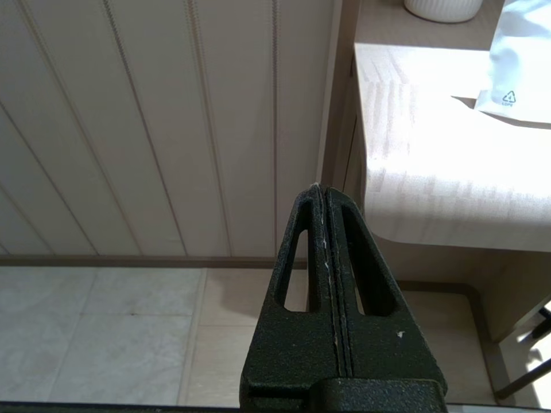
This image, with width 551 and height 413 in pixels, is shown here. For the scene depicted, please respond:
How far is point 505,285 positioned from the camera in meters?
0.860

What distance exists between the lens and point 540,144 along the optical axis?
277mm

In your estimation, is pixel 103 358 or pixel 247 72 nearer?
pixel 247 72

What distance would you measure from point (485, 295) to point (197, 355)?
773 millimetres

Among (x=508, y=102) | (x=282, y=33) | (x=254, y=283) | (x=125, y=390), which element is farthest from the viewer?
(x=254, y=283)

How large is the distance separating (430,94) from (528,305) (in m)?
0.691

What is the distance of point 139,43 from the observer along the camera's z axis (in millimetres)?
560

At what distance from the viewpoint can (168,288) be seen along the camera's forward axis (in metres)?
1.075

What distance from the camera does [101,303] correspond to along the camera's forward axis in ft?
3.473

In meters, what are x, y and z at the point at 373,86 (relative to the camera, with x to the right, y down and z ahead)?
(0.087, -0.106, 0.326)

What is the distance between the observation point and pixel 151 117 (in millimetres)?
675

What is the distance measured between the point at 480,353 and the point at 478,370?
0.044m

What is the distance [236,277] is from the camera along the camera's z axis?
1.084 metres

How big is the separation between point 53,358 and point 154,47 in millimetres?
846

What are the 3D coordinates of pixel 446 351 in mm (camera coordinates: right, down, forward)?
(447, 380, 950)

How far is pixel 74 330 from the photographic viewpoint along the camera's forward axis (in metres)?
1.017

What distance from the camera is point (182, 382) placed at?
918mm

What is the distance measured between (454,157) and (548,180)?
66mm

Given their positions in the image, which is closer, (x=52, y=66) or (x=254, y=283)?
(x=52, y=66)

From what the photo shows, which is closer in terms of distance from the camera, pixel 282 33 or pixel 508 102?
pixel 508 102

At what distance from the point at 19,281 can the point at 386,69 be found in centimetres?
120.9

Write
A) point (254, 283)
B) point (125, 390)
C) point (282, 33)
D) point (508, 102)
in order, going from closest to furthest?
point (508, 102), point (282, 33), point (125, 390), point (254, 283)

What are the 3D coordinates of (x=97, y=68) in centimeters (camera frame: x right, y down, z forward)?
(-27.9, -21.7, 60.0)
